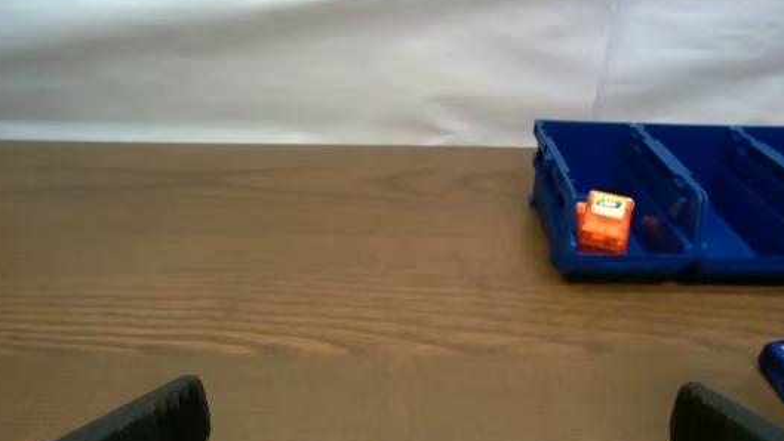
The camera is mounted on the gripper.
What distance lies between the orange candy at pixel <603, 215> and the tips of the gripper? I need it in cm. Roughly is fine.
Something like 33 centimetres.
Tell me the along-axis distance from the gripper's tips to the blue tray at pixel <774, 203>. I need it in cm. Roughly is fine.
About 32 centimetres along the axis.
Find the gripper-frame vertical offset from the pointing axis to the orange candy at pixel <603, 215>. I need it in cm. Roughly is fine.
It's 9 centimetres down in the gripper's frame.
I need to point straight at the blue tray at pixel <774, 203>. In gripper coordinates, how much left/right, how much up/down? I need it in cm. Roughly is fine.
Shift 27 centimetres right and 8 centimetres down.
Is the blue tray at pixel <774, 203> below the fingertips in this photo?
No.
